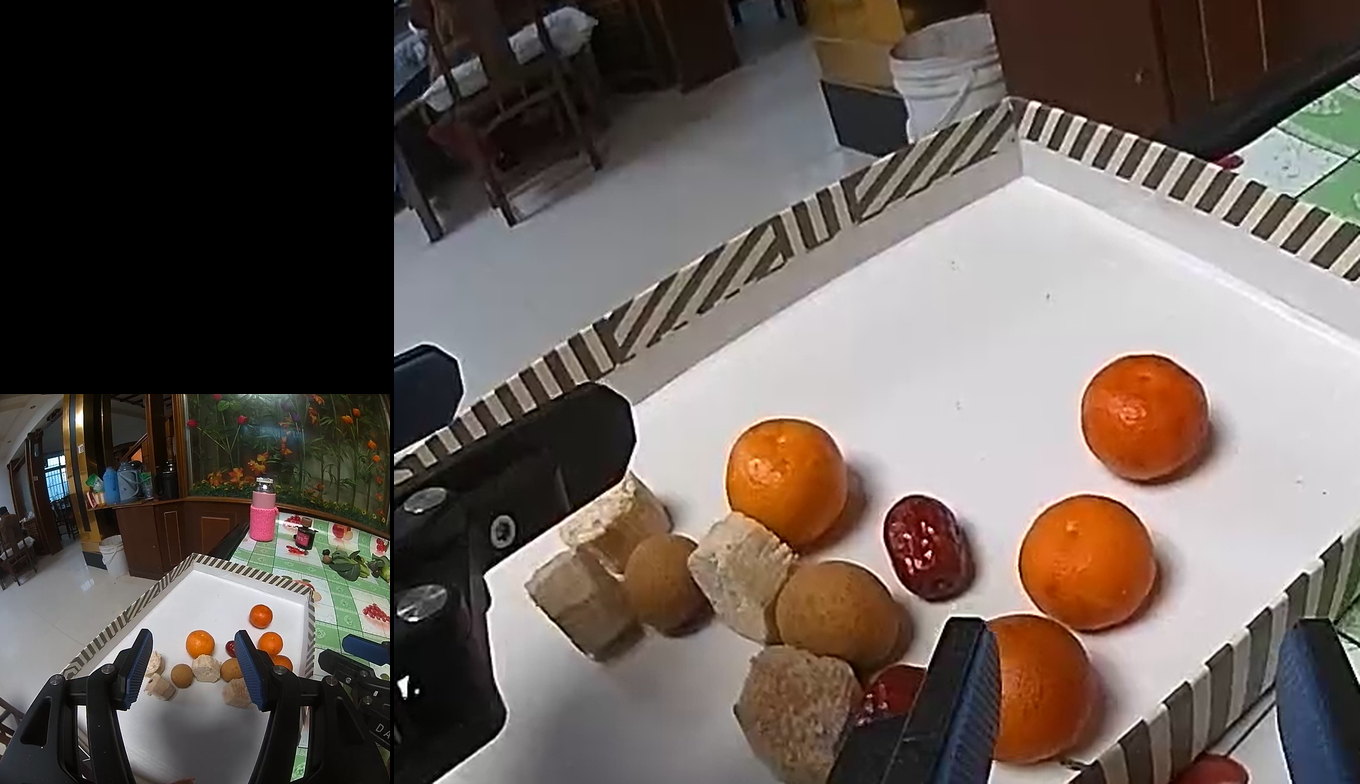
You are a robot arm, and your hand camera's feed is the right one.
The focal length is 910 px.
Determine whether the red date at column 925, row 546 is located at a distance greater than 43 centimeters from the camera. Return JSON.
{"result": false}

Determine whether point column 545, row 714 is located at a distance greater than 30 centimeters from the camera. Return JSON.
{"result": false}

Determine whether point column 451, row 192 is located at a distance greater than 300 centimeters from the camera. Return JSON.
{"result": true}

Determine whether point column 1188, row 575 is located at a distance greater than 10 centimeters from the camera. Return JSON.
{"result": true}

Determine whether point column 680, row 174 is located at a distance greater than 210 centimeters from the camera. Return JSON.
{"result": true}

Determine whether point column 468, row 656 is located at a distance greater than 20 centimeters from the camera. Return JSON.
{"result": false}

